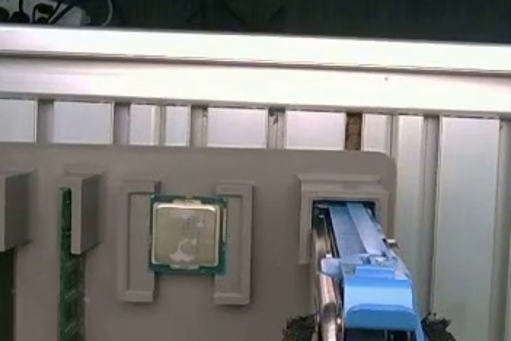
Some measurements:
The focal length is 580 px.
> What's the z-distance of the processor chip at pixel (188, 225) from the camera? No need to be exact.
11 inches
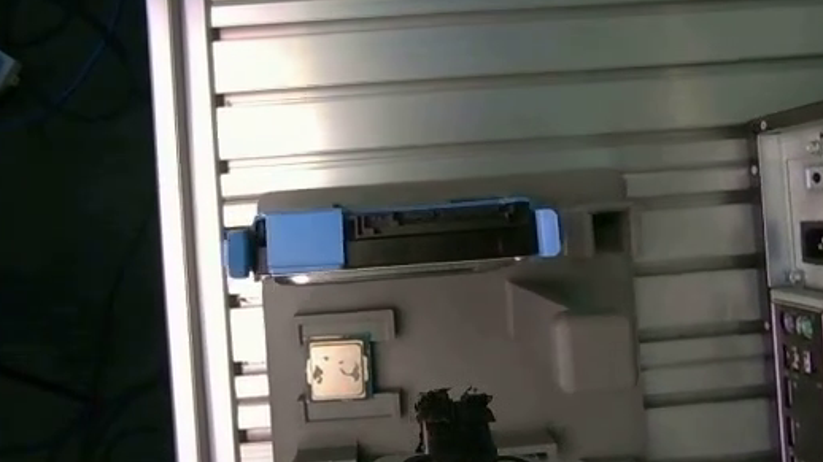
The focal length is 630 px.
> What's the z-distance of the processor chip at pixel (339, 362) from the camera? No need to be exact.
14 inches
